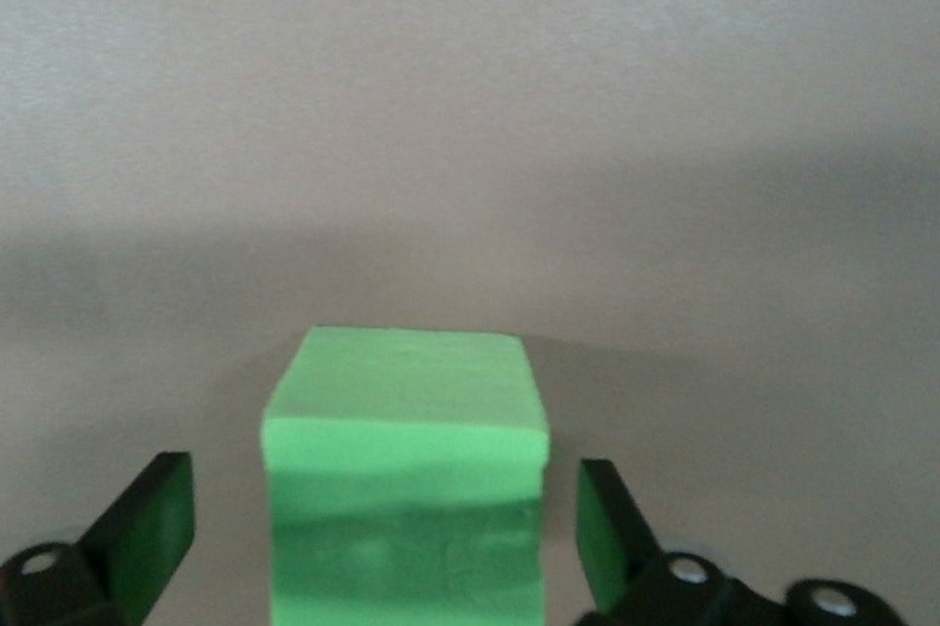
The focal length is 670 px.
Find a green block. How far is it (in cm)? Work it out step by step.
Position in the image: (403, 466)
Endpoints: (267, 486), (543, 486)
Span in pixels = 543 − 267 = 276 px
True span ≈ 5.5 cm
Distance = focal length × true span / span in pixels = 670 × 5.5 / 276 = 13.4 cm
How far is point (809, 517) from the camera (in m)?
0.198
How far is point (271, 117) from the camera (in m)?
0.178
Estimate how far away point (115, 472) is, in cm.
19.7
